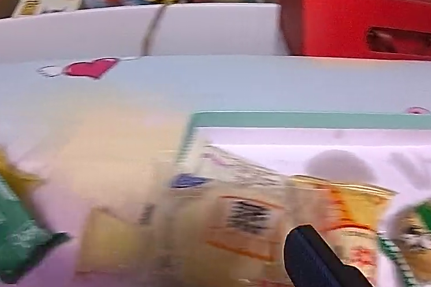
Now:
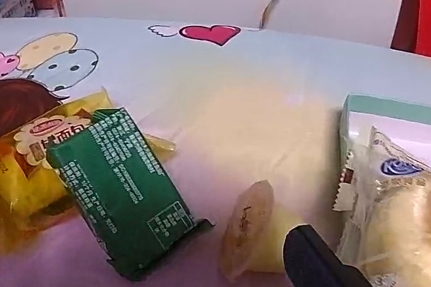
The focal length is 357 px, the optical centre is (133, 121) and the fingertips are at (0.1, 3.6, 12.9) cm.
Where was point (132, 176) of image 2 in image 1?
out of view
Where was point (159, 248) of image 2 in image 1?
[20, 257]
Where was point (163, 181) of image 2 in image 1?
[17, 205]
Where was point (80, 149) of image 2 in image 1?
out of view
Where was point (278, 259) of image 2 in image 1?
[116, 262]
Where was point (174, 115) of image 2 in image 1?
[48, 149]
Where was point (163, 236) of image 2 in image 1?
[22, 248]
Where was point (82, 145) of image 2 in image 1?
out of view
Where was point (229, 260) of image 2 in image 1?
[82, 264]
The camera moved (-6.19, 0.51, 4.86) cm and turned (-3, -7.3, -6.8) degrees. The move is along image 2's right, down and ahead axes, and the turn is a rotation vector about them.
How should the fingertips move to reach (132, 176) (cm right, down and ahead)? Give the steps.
Match in image 1: out of view, so can't triangulate
Estimated depth ≈ 15.9 cm
Right of the camera = (x - centre x) × depth / focal length = (132 - 133) × 15.9 / 357 = 0.0 cm
Down from the camera = (y - centre y) × depth / focal length = (176 - 121) × 15.9 / 357 = 2.4 cm
From the fingertips = (right, down, depth) - fingertips = (0.0, 2.4, 15.9) - (0.1, 3.6, 12.9) = (-0.1, -1.2, 3.0) cm
Would closing now pinch that exact spot? no
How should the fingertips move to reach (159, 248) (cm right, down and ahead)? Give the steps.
Match in image 1: (20, 257)
Lens distortion: too large to triangulate
Estimated depth ≈ 15.7 cm
Right of the camera ≈ 1.2 cm
Down from the camera ≈ 5.8 cm
From the fingertips = (right, down, depth) - fingertips = (1.2, 5.8, 15.7) - (0.1, 3.6, 12.9) = (1.1, 2.2, 2.8) cm
Would closing now pinch that exact spot? no
